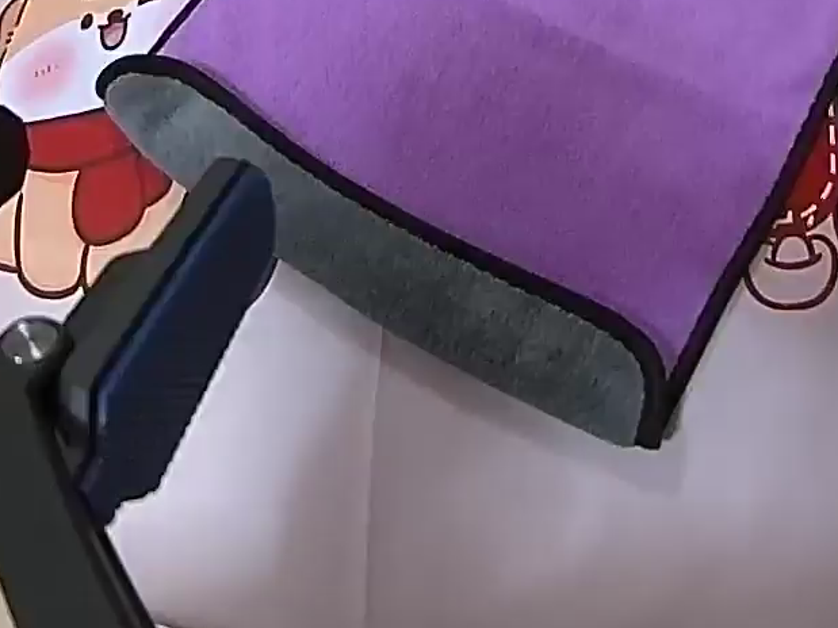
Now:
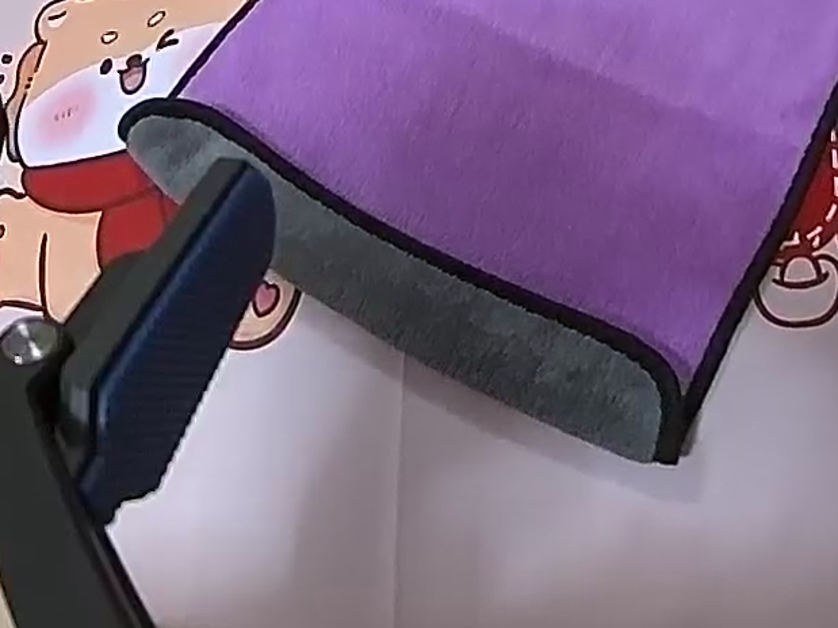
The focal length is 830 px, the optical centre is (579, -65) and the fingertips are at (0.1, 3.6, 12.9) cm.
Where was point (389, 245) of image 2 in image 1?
[370, 214]
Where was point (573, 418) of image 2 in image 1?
[554, 400]
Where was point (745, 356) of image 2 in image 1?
[732, 338]
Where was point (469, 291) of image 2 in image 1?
[450, 264]
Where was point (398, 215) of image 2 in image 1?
[380, 185]
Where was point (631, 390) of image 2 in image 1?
[614, 372]
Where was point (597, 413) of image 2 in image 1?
[579, 395]
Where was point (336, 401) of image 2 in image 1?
[317, 379]
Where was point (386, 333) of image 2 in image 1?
[364, 307]
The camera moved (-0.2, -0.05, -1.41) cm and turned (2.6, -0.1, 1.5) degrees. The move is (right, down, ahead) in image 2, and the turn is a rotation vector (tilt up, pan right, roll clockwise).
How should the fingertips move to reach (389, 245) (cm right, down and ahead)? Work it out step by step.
Match in image 1: (370, 214)
Lens distortion: too large to triangulate
Depth ≈ 33.0 cm
Right of the camera ≈ -8.1 cm
Down from the camera ≈ 13.2 cm
From the fingertips = (right, down, depth) − fingertips = (-8.1, 13.2, 33.0) − (0.1, 3.6, 12.9) = (-8.2, 9.6, 20.1) cm
If I closed now, would that point be between the fingertips? no
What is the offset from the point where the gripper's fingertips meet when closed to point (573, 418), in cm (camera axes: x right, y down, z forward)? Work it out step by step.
Match in image 1: (554, 400)
Lens distortion: too large to triangulate
Depth ≈ 27.5 cm
Right of the camera ≈ -0.2 cm
Down from the camera ≈ 18.2 cm
From the fingertips = (right, down, depth) − fingertips = (-0.2, 18.2, 27.5) − (0.1, 3.6, 12.9) = (-0.3, 14.6, 14.6) cm
If I closed now, would that point be between the fingertips? no
